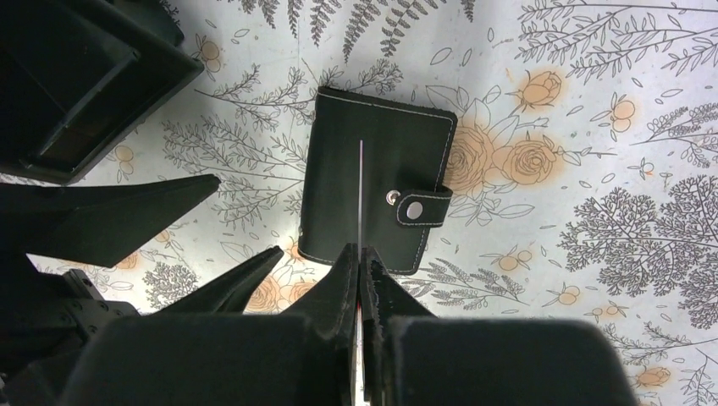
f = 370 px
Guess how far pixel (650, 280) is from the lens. Pixel (650, 280) sits about 0.225 metres away.
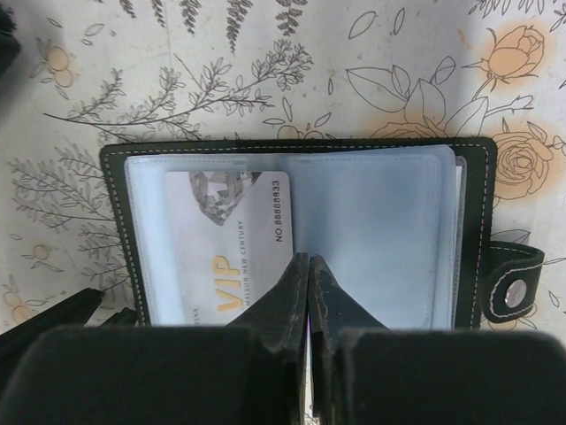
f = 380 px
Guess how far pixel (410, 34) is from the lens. Pixel (410, 34) sits about 0.136 metres away.
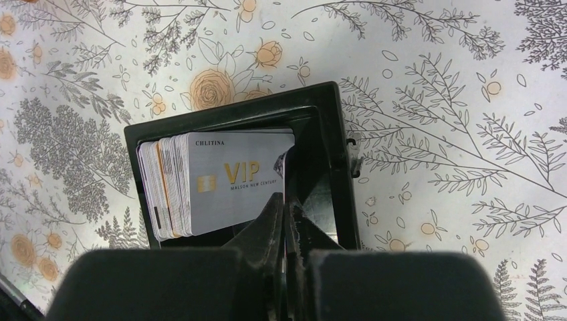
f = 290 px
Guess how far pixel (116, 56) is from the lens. Pixel (116, 56) sits about 0.247 metres away.
